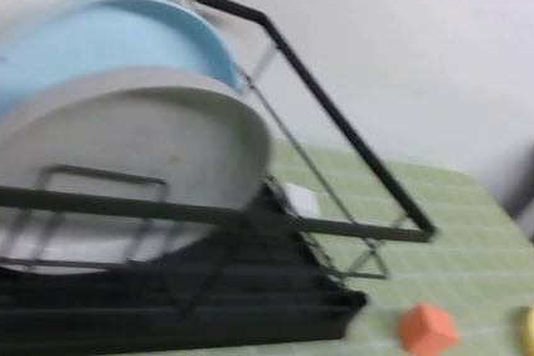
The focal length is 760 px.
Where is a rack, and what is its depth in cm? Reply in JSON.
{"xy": [257, 283], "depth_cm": 64.8}
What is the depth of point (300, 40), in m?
0.809
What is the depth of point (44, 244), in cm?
49.6
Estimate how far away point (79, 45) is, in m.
0.418
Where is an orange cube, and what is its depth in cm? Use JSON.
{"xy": [428, 331], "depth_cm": 70.4}
